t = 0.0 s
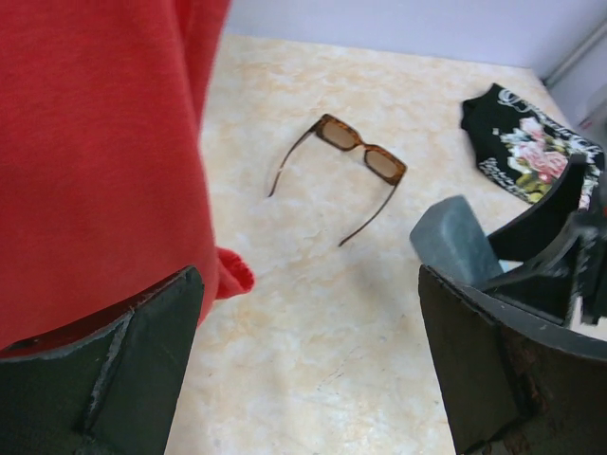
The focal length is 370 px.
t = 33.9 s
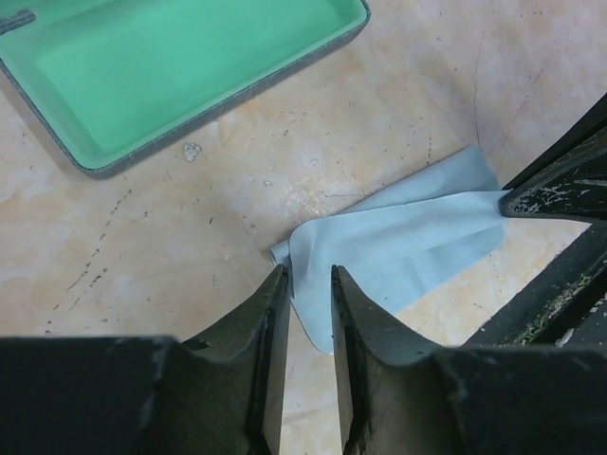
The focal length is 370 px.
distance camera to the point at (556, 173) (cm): 16.6
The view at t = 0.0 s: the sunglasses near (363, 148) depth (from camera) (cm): 57.8
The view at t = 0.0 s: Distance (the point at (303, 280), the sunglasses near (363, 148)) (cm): 24.6
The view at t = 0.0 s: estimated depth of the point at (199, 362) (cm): 37.0
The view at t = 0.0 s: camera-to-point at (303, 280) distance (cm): 44.5
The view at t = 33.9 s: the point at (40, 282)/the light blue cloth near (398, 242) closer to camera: point at (40, 282)
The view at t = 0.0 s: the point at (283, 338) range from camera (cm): 40.5
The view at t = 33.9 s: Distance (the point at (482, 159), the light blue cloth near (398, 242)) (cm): 8.1
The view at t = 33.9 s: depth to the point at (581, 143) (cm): 16.3
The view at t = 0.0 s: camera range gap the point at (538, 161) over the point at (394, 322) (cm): 19.6
